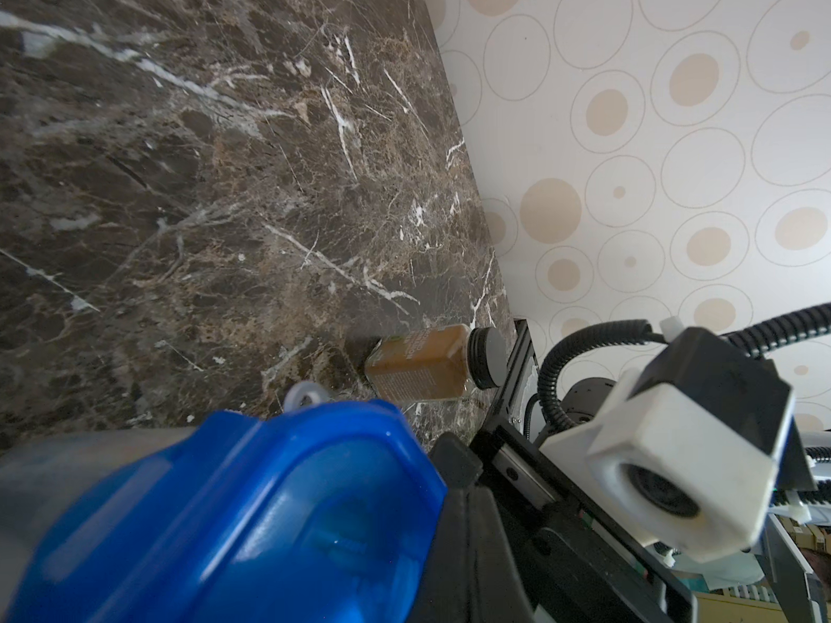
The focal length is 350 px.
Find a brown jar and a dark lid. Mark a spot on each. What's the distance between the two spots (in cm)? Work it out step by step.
Brown jar: at (425, 365), depth ≈ 26.0 cm
Dark lid: at (485, 348), depth ≈ 24.6 cm
Gap in the image plane ≈ 4.5 cm
Depth gap = 26.0 - 24.6 = 1.4 cm
Total distance = √(gap in the image plane² + depth gap²) = √(4.5² + 1.4²) = 4.7 cm
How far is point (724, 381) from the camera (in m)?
0.092
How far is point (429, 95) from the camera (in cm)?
46.2
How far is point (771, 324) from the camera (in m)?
0.131
